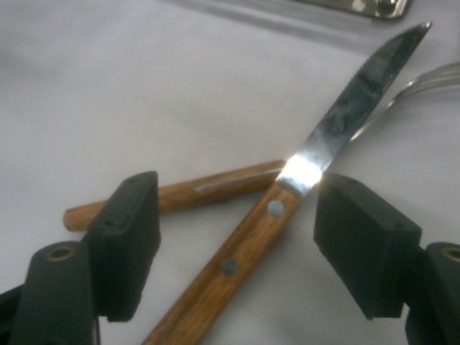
Of the steel blade and the knife @ (191, 315), the one sitting further away is the steel blade.
The width across the steel blade works out to 1.4 cm.
